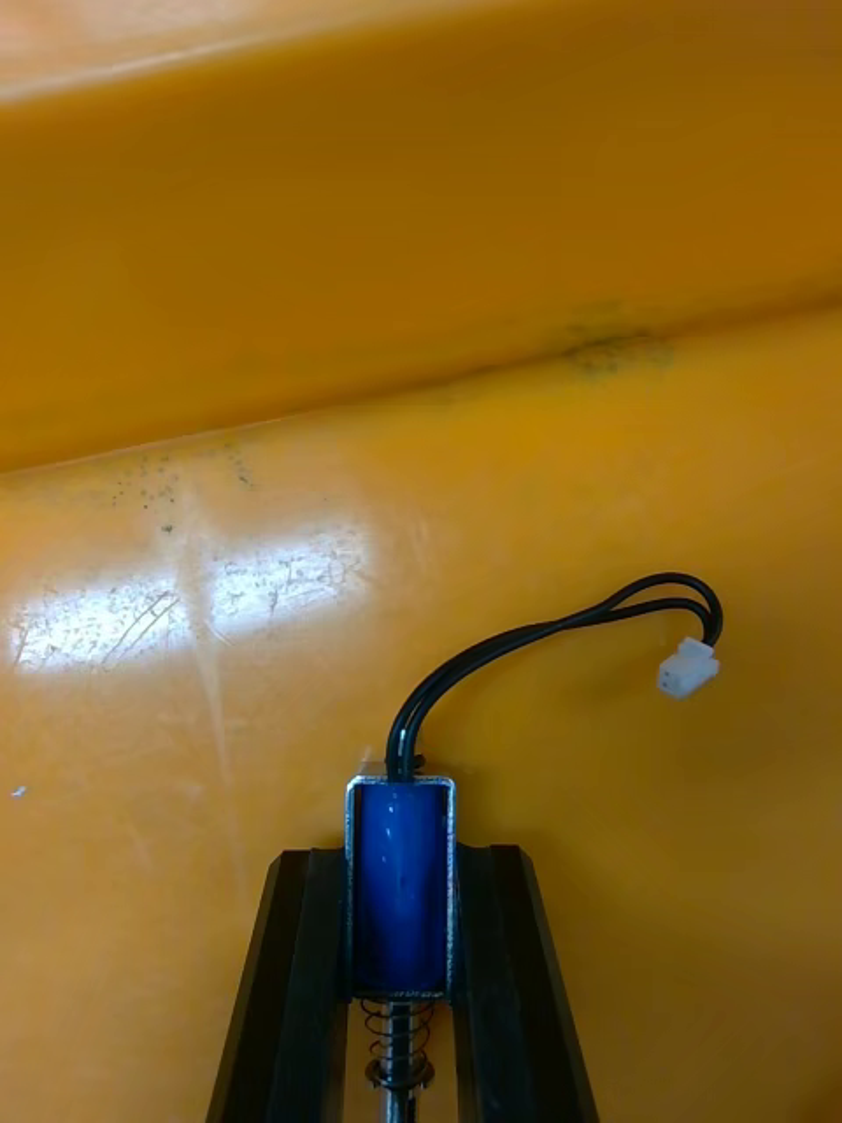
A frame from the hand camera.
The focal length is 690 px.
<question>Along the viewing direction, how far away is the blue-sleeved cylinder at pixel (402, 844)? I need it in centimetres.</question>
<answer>9.4 centimetres or so.</answer>
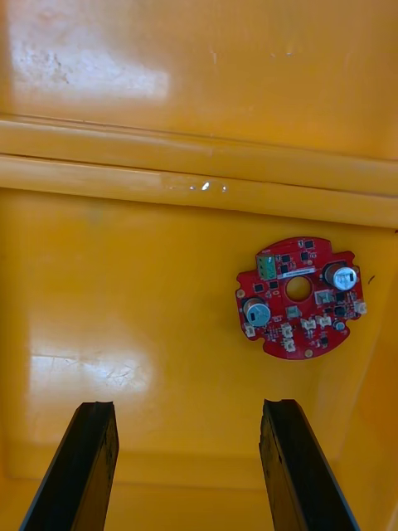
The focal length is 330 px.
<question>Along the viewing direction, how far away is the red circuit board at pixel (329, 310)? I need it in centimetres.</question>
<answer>23.4 centimetres or so.</answer>
